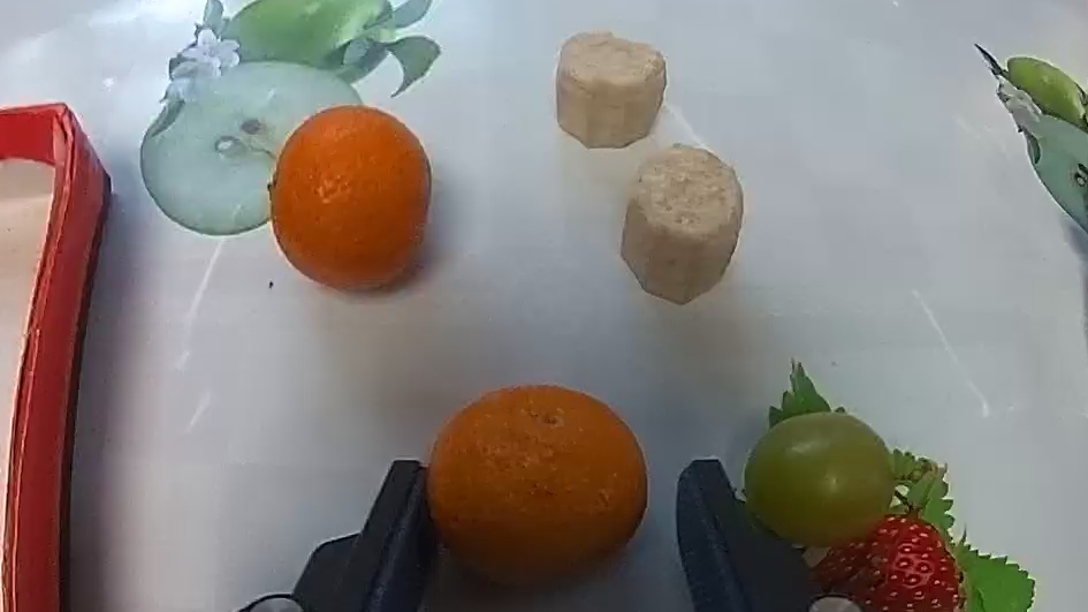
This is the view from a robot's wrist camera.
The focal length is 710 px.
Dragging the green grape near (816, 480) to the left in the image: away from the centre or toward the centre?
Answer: Toward the centre.
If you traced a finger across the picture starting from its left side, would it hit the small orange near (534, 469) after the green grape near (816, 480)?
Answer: No.
